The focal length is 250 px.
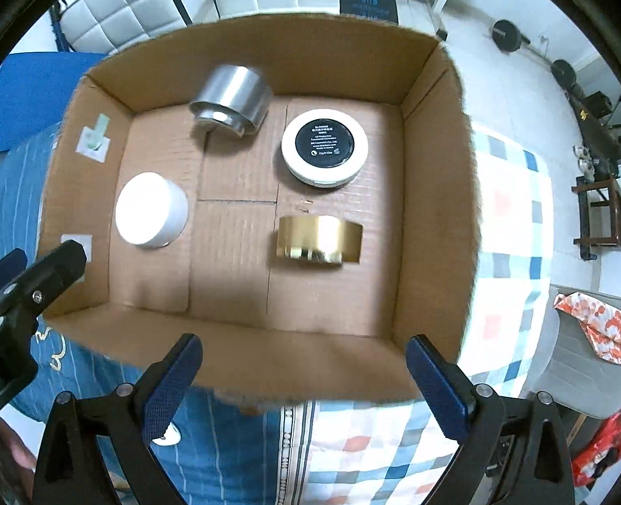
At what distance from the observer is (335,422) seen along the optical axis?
23.2cm

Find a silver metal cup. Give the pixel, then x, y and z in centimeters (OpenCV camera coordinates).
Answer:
[232, 98], at (-6.0, -12.2, 16.6)

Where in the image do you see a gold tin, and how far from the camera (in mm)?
(319, 241), 169 mm

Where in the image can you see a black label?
[324, 147]

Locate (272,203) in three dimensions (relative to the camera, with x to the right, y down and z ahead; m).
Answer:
(-0.035, -0.045, 0.227)

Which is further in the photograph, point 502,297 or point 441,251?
point 502,297

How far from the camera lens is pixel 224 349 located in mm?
167

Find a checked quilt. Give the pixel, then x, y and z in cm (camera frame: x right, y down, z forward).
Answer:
[509, 215], at (23.5, -4.6, 22.7)

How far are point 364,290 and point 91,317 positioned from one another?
0.267 m

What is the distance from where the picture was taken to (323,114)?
0.643ft

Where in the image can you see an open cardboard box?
(435, 215)

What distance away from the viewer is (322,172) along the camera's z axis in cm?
19.4

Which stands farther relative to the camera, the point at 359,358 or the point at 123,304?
the point at 123,304

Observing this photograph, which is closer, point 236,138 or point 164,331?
point 164,331

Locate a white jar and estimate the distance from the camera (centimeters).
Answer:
(150, 210), 18.5 centimeters

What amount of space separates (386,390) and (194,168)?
251 mm

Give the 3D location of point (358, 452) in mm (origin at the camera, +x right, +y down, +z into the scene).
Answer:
(61, 243, 233)

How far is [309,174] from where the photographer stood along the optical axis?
194 millimetres

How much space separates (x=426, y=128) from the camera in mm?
174

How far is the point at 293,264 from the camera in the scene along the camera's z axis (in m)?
0.226

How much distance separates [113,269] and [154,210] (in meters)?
0.114

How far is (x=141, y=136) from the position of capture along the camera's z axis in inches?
8.78

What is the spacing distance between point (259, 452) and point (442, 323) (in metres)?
0.267
